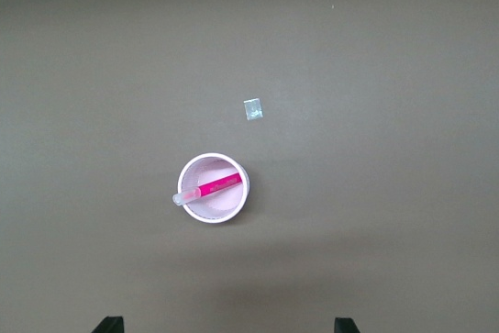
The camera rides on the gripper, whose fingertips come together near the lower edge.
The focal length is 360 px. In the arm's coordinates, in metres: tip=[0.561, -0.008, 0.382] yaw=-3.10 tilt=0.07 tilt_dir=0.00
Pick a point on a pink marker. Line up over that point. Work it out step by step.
Pink marker: at (186, 196)
Where the gripper would land: (263, 210)
Error right in the image ≈ -0.094 m
Error up in the image ≈ 0.032 m
Image right, in the arm's axes = (cos(yaw), sin(yaw)) = (cos(-3.10), sin(-3.10)) = (-0.999, -0.042)
Image up, in the arm's axes = (-sin(yaw), cos(yaw)) = (0.042, -0.999)
Move = error right × image right + error up × image up = -0.094 × (-0.999, -0.042) + 0.032 × (0.042, -0.999) = (0.095, -0.028) m
Target = tip + move = (0.561, -0.008) + (0.095, -0.028) = (0.656, -0.036) m
Length of the move = √(0.095² + (-0.028)²) = 0.099 m
Lined up before moving (within 0.02 m)? 0.099 ≥ 0.02, so no
